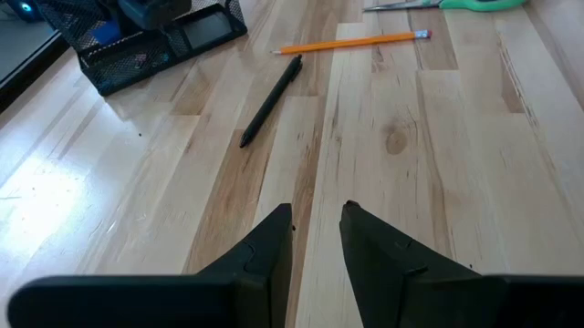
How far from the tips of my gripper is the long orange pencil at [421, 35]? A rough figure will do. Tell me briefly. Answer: roughly 31 cm
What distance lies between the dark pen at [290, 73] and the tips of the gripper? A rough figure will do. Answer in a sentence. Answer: The fingertips are 25 cm from the dark pen at [290, 73].
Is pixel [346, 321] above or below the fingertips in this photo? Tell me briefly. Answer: In the photo, pixel [346, 321] is below the fingertips.
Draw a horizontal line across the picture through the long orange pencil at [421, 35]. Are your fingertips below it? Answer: Yes.
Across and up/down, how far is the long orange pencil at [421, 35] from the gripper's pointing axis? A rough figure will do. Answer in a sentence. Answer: To line the gripper up with the long orange pencil at [421, 35] in its own frame, it should move 13 cm right and 8 cm up.
